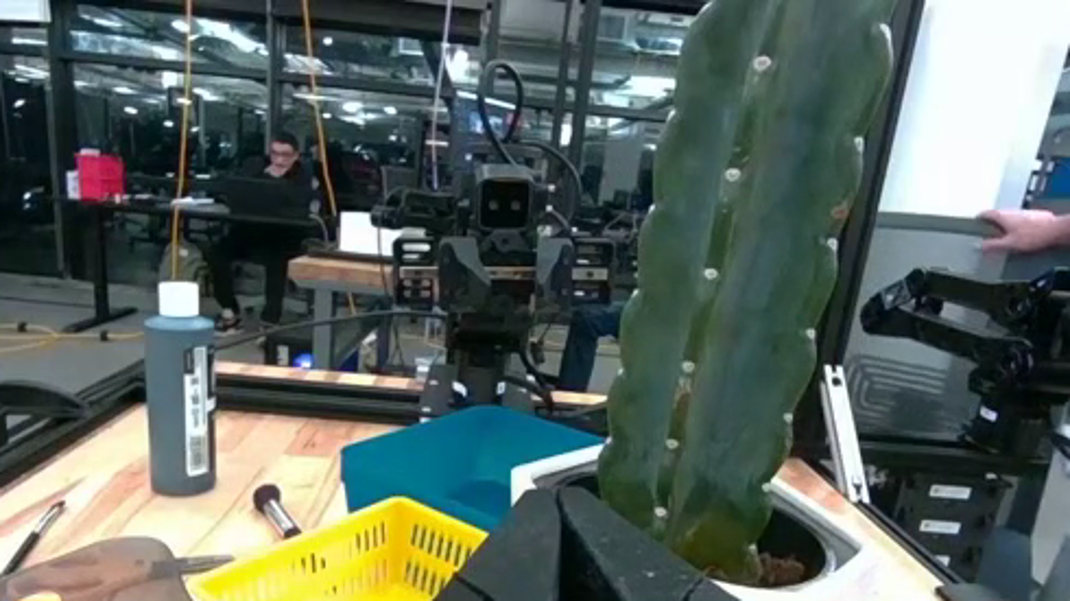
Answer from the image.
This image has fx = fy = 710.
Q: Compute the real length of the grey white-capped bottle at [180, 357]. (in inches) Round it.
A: about 6 in
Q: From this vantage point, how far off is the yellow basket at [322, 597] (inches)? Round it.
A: about 16 in
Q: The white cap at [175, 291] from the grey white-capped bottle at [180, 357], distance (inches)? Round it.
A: about 2 in
